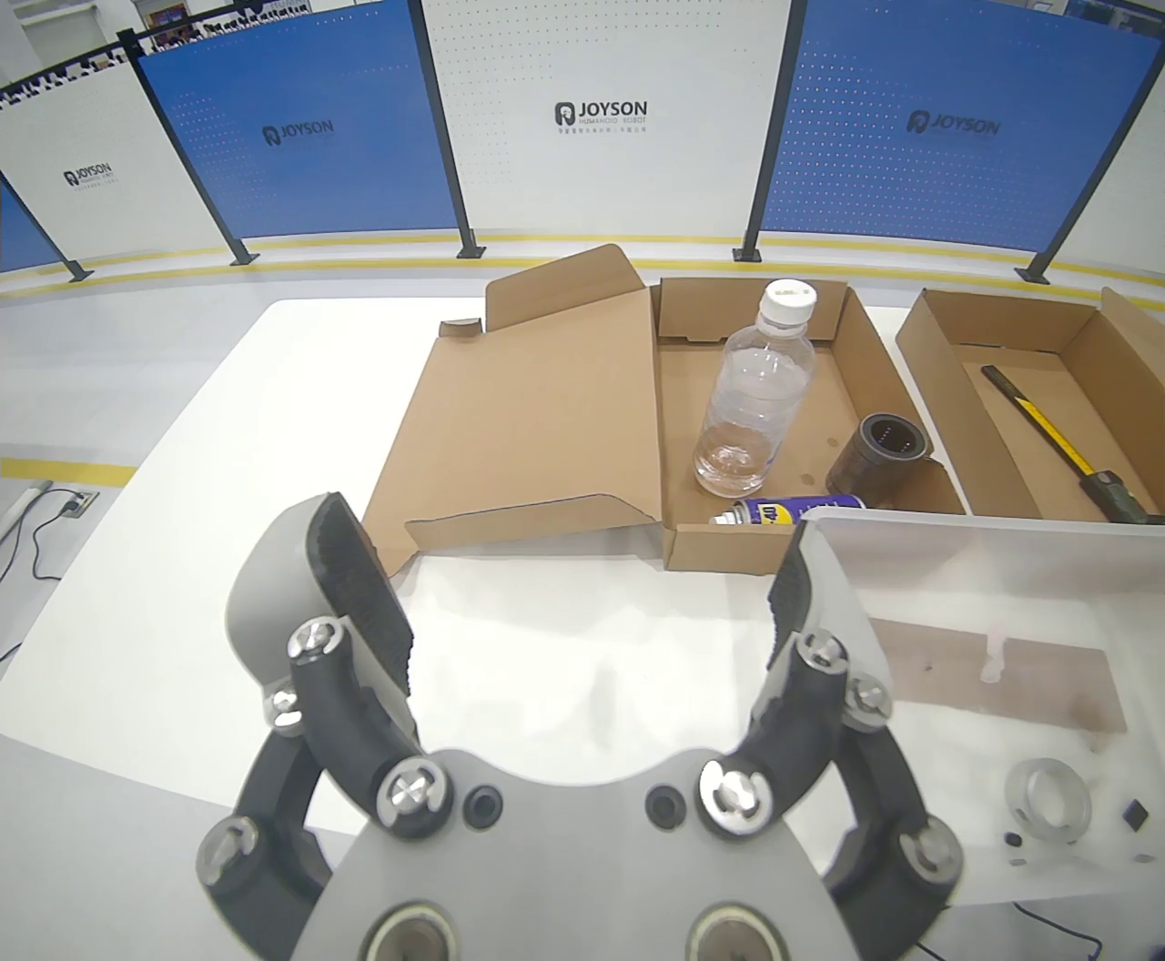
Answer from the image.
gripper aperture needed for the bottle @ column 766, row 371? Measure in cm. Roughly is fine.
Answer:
6
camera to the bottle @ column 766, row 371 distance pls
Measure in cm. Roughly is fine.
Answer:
28
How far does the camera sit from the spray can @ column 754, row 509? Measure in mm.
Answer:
334
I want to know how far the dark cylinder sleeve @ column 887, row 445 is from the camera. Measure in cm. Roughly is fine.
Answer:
35
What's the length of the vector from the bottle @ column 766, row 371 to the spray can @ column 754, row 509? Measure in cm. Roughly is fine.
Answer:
11
